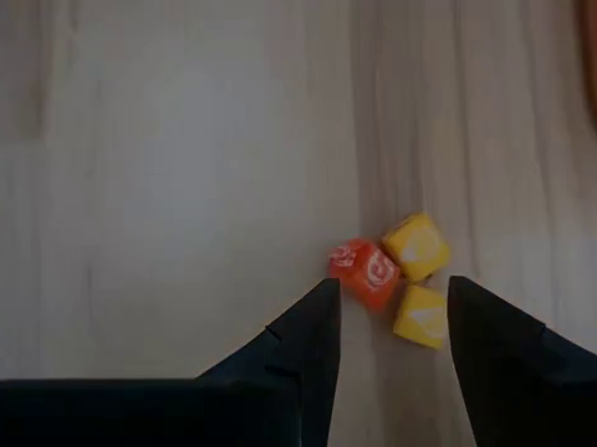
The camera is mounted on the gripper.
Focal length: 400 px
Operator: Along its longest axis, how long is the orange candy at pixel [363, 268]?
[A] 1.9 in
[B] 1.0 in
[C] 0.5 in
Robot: B
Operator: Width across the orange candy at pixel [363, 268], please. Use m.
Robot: 0.018 m.
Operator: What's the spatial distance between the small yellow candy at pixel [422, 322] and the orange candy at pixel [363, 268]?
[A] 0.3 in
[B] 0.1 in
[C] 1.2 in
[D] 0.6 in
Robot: C
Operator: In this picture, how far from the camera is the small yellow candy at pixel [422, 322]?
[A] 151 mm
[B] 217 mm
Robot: A
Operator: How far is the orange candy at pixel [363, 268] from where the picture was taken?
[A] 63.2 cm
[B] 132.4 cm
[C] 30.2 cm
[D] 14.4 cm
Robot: D
